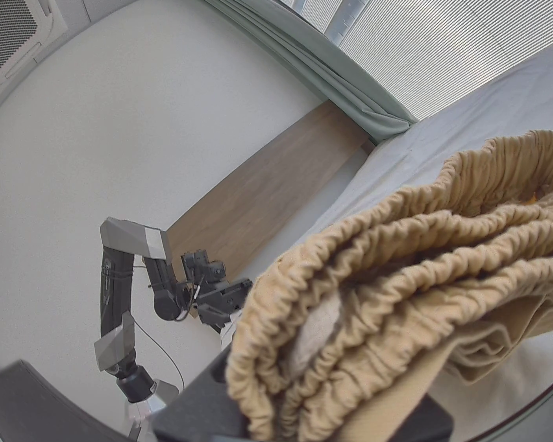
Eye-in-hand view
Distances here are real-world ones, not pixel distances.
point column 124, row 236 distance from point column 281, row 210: 0.782 metres
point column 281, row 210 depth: 1.066 metres
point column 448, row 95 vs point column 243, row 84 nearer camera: point column 448, row 95
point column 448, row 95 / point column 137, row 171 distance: 1.699 metres
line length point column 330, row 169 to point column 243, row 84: 0.794 metres
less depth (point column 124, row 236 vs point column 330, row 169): point column 124, row 236
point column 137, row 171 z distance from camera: 0.971 metres
